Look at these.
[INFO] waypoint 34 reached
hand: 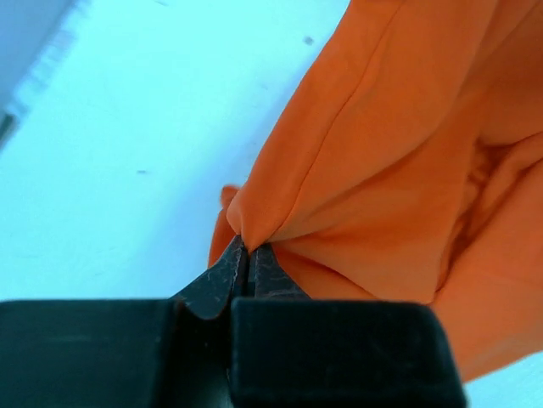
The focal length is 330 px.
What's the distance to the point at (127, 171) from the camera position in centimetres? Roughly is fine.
35 centimetres

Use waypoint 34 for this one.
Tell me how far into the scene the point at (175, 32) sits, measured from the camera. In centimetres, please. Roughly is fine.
33 centimetres

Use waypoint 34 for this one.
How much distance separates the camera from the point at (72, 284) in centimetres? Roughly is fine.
37 centimetres

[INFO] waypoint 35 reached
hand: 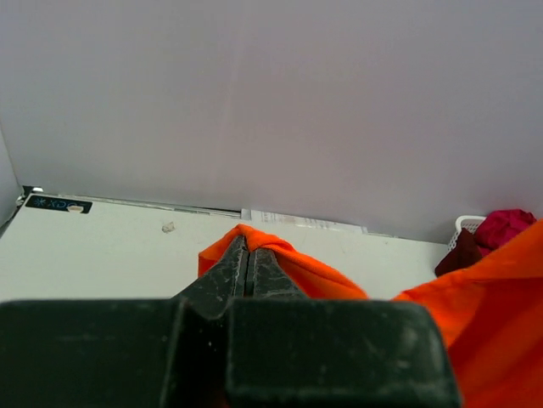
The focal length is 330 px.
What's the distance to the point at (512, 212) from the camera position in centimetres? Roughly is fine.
84 centimetres

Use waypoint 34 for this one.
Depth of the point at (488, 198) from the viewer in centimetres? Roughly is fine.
22 centimetres

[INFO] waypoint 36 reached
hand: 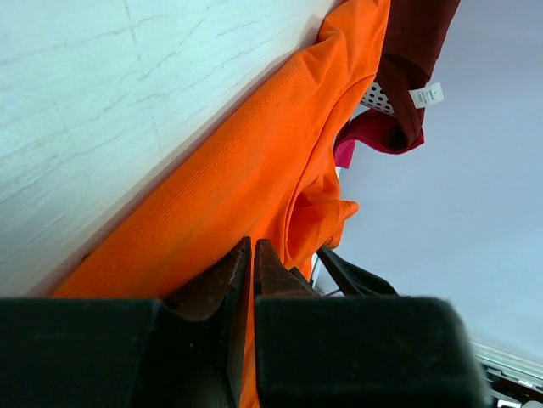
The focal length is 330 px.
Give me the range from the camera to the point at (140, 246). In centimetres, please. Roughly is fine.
8 centimetres

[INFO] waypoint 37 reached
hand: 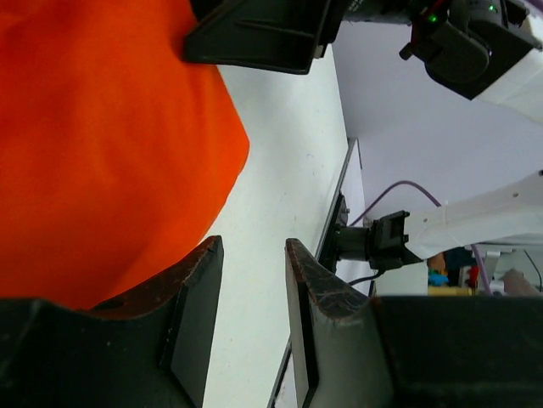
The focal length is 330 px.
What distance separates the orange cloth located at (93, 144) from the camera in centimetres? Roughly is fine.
15 centimetres

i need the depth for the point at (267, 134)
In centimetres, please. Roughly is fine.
37 centimetres

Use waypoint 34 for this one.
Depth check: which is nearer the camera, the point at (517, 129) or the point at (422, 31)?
the point at (422, 31)

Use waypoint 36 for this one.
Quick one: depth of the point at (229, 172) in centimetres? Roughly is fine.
11 centimetres

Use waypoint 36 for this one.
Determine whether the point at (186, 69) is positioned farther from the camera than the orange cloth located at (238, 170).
no

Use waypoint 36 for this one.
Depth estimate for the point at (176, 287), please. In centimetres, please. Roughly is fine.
9 centimetres

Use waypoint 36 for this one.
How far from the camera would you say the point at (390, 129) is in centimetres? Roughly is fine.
46 centimetres

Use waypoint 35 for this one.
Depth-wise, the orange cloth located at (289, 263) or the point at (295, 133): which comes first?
the orange cloth located at (289, 263)

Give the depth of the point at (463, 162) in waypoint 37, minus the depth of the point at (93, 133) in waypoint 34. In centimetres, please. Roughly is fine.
37 centimetres

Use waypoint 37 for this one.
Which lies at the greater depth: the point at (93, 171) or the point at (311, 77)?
the point at (311, 77)

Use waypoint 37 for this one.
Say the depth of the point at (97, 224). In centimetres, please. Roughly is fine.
16 centimetres

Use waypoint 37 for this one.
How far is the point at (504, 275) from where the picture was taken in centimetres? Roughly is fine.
99 centimetres

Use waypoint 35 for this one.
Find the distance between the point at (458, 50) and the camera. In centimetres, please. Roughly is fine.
57 centimetres

